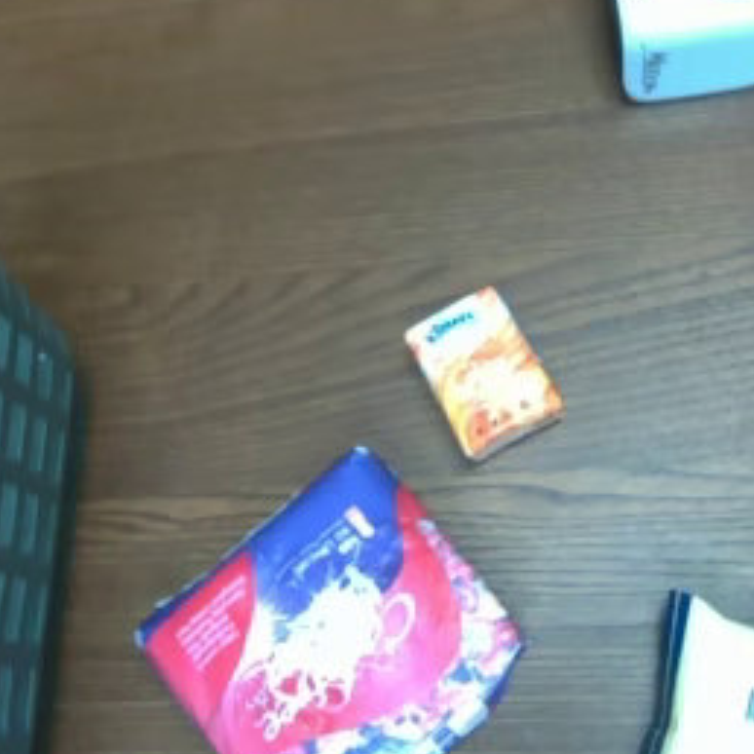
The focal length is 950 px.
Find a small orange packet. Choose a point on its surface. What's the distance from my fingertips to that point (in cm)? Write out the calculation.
Where the fingertips would meet: at (443, 587), depth ≈ 9.5 cm
Small orange packet: at (492, 384), depth ≈ 47.0 cm
Ahead = object depth − fingertip depth = 47.0 − 9.5 = 37.5 cm
Right of the fingertips ≈ 2.0 cm
Down from the fingertips ≈ 3.2 cm
Straight-line distance = √(ahead² + right² + down²) = √(37.5² + 2.0² + 3.2²) = 37.7 cm
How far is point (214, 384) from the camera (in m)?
0.522
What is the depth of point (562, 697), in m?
0.435
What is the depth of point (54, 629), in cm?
46.1
